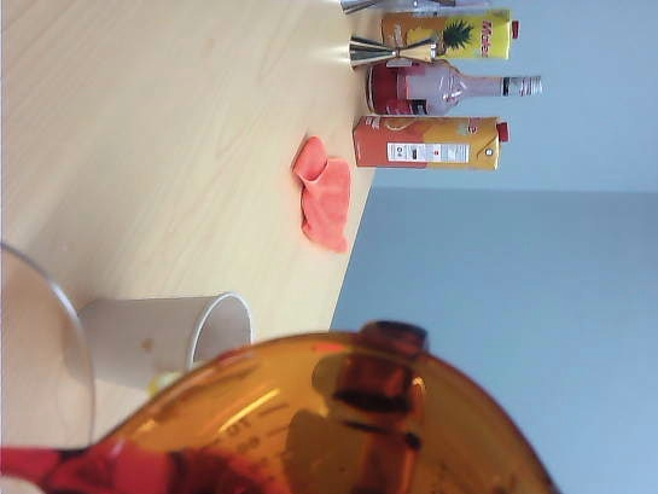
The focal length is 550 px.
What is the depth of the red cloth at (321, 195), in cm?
72.1
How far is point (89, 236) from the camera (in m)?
0.359
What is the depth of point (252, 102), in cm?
55.7
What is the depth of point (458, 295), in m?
2.128
